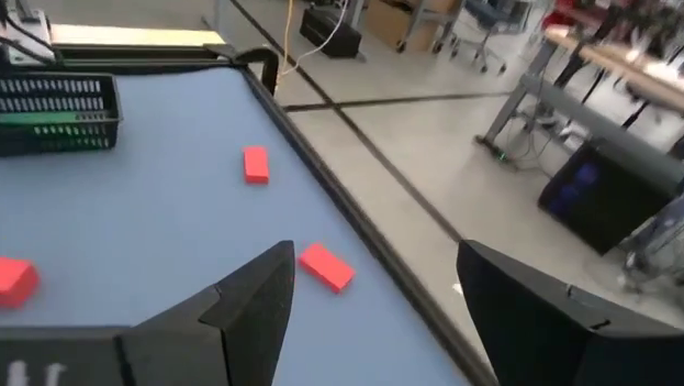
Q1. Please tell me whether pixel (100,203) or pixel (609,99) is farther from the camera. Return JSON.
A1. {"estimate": "pixel (609,99)"}

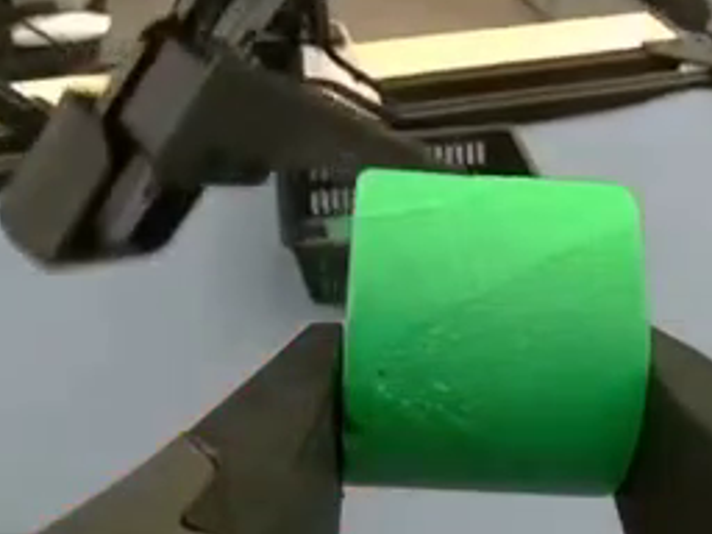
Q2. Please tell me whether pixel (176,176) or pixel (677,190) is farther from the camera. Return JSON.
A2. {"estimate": "pixel (677,190)"}

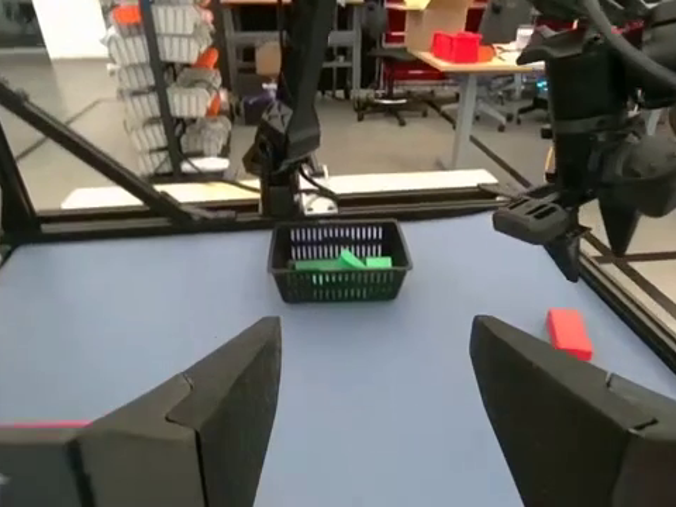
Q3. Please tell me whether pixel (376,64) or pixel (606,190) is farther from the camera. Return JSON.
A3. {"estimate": "pixel (376,64)"}

